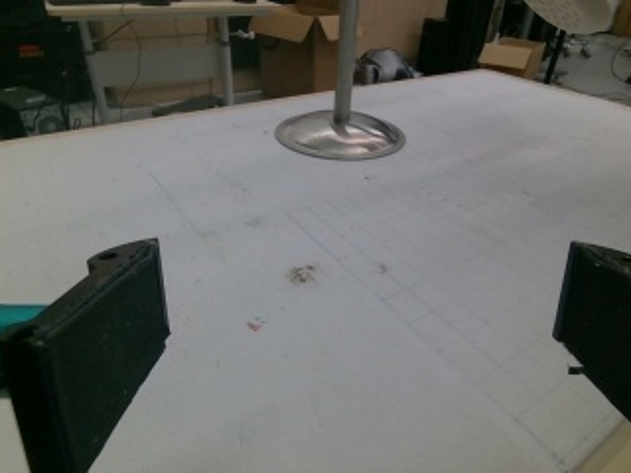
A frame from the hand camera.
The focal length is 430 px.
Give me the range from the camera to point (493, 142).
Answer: 0.498 metres
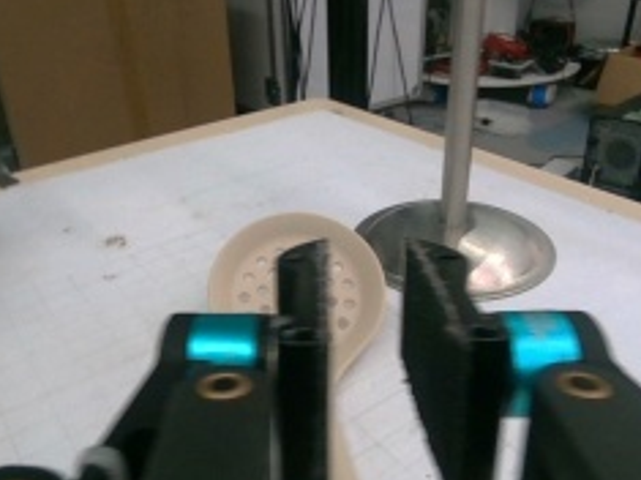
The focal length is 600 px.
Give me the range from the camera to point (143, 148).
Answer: 0.715 metres
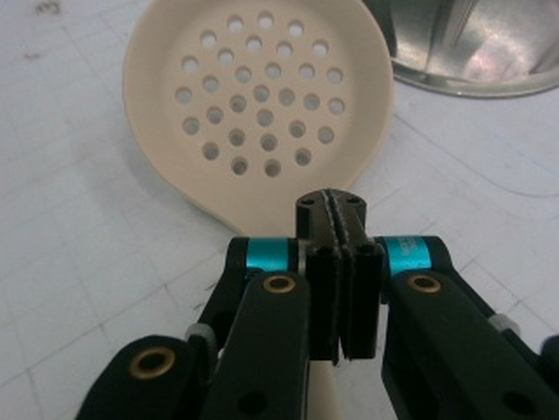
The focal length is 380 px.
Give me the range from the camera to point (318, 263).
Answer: 0.074 metres
